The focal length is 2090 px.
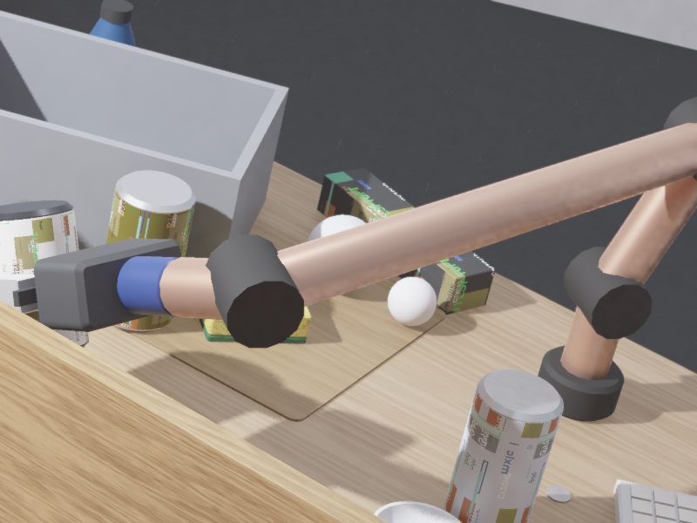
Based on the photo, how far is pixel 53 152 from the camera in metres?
1.76

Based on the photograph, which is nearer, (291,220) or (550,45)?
(291,220)

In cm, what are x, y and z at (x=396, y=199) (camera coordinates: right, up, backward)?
(4.5, 5.8, -195.4)

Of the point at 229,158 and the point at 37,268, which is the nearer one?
the point at 37,268

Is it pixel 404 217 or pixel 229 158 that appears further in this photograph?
pixel 229 158

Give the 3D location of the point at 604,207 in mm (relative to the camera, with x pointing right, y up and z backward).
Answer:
(489, 103, -3991)

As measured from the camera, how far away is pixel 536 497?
5.208ft

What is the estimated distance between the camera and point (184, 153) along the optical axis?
1.96 meters

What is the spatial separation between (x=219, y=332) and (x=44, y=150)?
0.21 meters

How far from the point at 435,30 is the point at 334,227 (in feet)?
9.15

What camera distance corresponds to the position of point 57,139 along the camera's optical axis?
175.7 centimetres

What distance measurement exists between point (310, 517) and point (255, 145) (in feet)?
2.27

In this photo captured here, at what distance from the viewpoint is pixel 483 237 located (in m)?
1.51

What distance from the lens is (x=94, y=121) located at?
1958 mm

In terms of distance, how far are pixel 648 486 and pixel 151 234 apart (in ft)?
1.47

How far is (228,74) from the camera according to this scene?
75.46 inches

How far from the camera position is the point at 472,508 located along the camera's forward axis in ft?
5.14
